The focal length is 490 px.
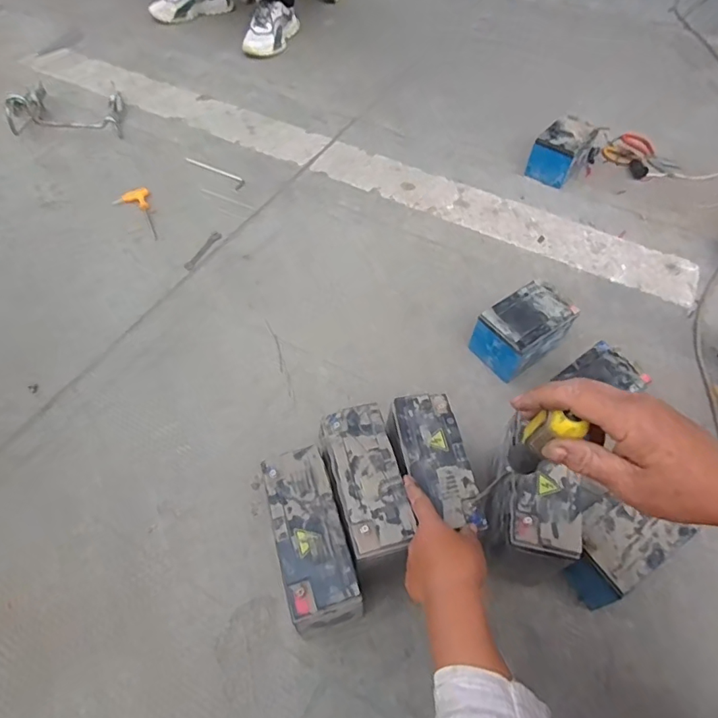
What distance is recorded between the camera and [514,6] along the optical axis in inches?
75.31

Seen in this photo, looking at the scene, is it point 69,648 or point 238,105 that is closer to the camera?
point 69,648

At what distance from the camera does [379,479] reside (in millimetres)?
579

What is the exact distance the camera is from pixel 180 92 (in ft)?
4.845

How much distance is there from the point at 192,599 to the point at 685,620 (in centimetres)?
65.9

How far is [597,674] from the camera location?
61.6 centimetres

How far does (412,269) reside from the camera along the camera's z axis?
104.7 cm

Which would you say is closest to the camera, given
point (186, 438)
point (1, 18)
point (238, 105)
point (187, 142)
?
point (186, 438)

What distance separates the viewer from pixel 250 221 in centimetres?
112.2

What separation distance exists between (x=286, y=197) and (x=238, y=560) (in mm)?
827

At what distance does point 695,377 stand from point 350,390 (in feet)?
2.059

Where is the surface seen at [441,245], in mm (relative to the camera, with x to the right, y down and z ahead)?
(183, -253, 1096)

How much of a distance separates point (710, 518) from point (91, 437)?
0.811m

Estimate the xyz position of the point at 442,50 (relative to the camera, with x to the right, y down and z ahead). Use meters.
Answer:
(0.345, -1.276, 2.036)

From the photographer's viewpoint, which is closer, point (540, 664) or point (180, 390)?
point (540, 664)

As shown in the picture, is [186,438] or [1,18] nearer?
[186,438]

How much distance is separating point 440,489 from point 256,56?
1.583 m

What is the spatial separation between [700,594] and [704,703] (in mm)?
126

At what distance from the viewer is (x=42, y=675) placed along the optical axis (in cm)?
60.8

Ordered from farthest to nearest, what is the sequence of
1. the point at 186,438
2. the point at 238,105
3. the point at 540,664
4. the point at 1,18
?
the point at 1,18 > the point at 238,105 > the point at 186,438 > the point at 540,664

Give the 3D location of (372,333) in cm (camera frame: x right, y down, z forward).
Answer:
(2.6, -4.8, 93.3)

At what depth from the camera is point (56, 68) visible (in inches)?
61.21

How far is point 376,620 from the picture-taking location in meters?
0.642
